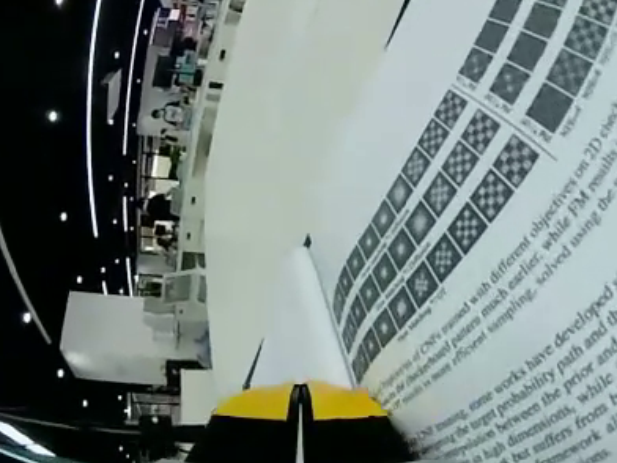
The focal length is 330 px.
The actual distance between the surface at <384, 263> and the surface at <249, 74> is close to 40.4 cm.
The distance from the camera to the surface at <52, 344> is 337.0 cm.
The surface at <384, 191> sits 9.7 cm from the camera.
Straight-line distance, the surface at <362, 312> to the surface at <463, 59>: 7.9 cm.
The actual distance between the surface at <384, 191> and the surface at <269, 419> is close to 7.3 cm.
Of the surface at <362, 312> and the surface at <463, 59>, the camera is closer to the surface at <463, 59>.
